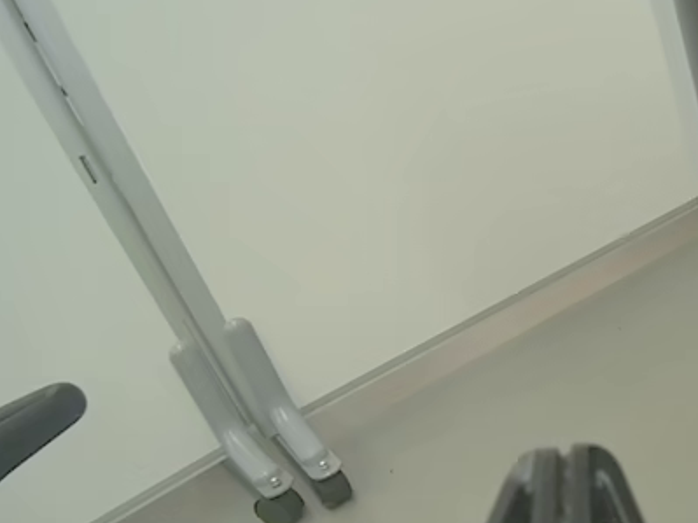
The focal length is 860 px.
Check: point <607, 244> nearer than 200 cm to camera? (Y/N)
Y
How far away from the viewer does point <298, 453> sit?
117.9 cm or so.
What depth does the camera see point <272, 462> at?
Depth: 119.5 cm.
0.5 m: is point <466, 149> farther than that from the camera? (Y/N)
Y
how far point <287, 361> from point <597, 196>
The distance is about 49.3 cm.
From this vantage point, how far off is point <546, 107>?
The depth is 122.5 cm.
